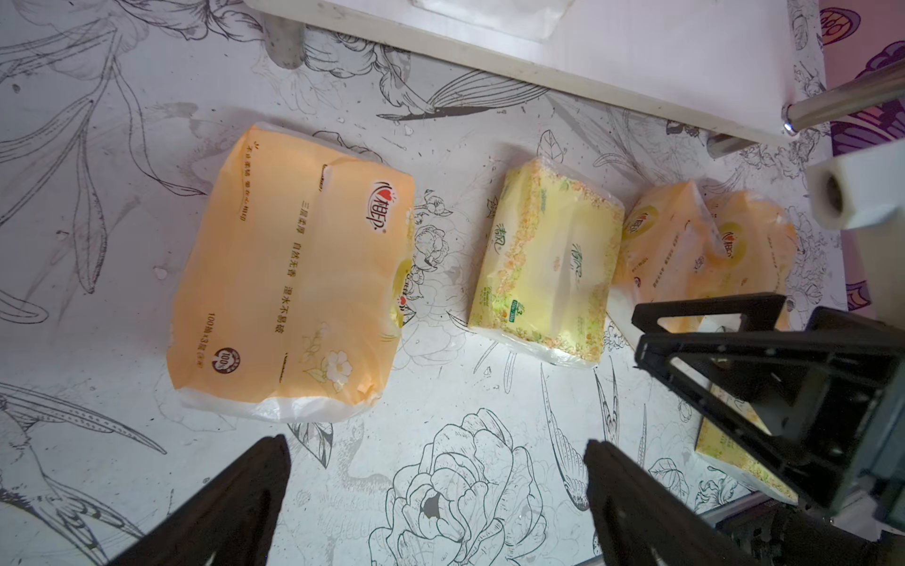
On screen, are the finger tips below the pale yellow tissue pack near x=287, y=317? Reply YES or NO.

YES.

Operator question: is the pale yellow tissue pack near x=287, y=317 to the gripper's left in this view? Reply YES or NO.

YES.

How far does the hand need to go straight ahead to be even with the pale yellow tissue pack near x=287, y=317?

67 mm.

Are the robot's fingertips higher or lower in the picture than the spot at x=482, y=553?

Higher.

